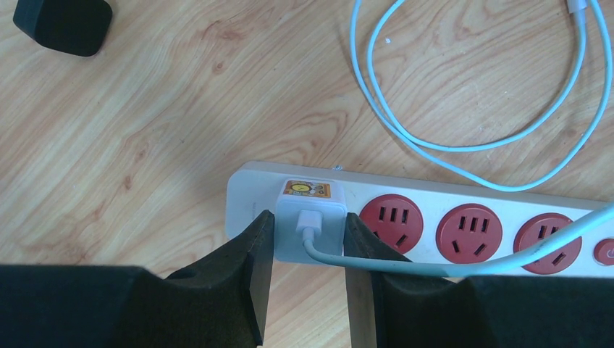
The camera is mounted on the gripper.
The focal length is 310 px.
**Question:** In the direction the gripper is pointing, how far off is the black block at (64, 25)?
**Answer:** About 7.9 centimetres

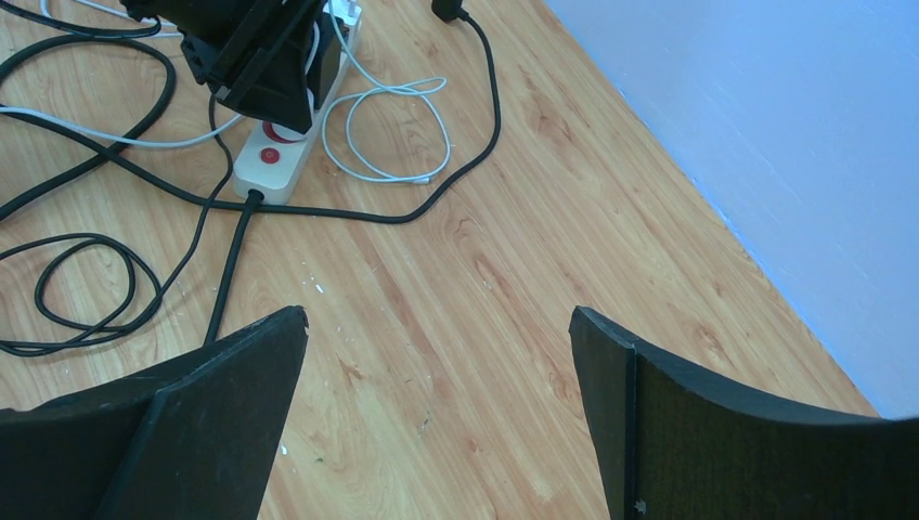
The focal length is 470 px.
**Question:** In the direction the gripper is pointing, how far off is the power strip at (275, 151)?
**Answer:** About 24.5 centimetres

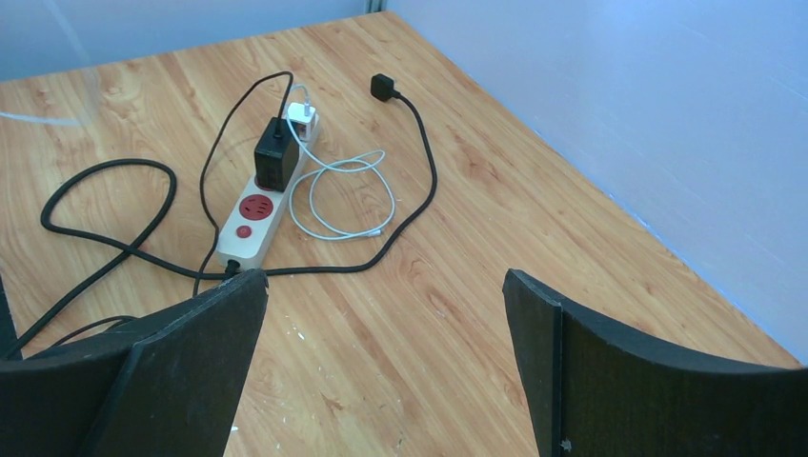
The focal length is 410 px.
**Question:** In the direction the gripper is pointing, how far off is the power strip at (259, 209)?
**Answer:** About 22.8 centimetres

